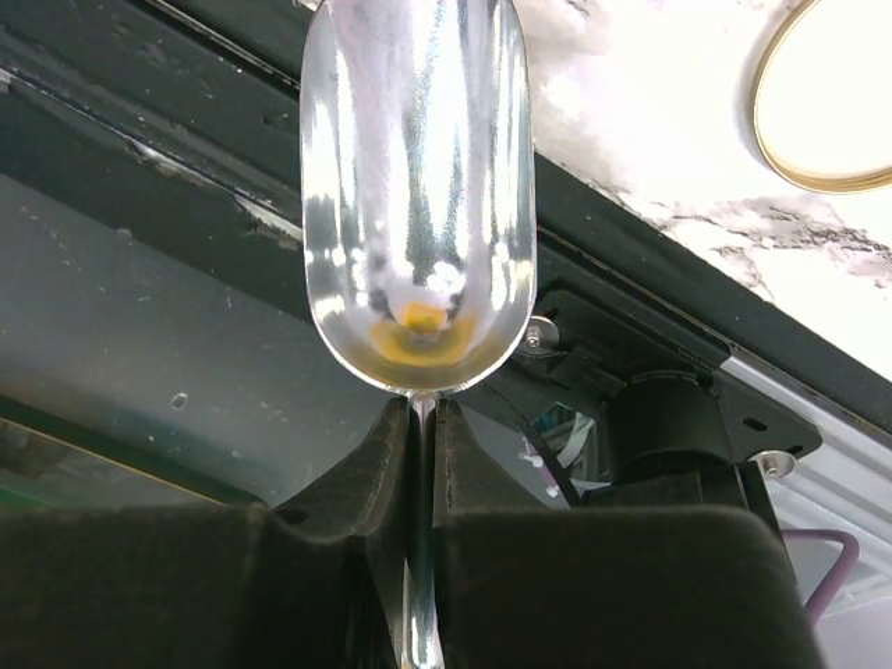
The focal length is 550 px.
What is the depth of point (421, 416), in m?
0.12
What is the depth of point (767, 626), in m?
0.03
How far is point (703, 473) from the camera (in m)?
0.23
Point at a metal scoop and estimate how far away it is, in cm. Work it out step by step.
Position in the image: (416, 142)
Opposite edges: (305, 219), (533, 213)
Size in the image = sqrt((533 - 305)^2 + (219 - 213)^2) = 228 px
Actual size ≈ 5.7 cm
Depth = focal length * actual size / size in the image = 550 * 5.7 / 228 = 13.8 cm
